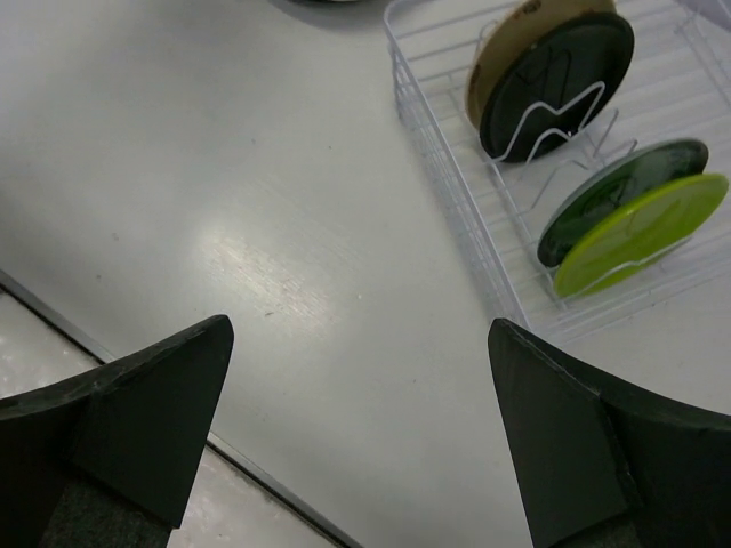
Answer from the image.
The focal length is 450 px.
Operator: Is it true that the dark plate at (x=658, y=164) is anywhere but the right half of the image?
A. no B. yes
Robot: A
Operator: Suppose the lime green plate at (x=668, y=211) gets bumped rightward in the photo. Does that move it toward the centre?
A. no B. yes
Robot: A
